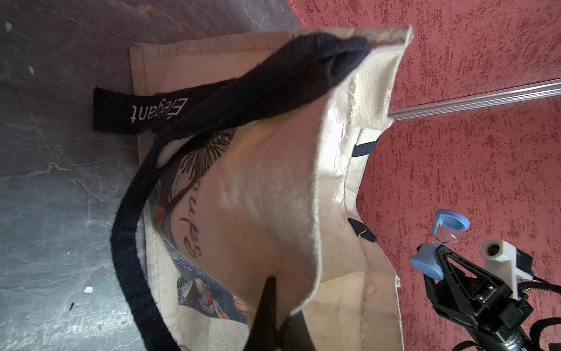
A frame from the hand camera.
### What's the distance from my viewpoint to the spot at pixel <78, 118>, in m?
0.178

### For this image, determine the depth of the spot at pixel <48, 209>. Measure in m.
0.163

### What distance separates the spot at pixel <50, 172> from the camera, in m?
0.164

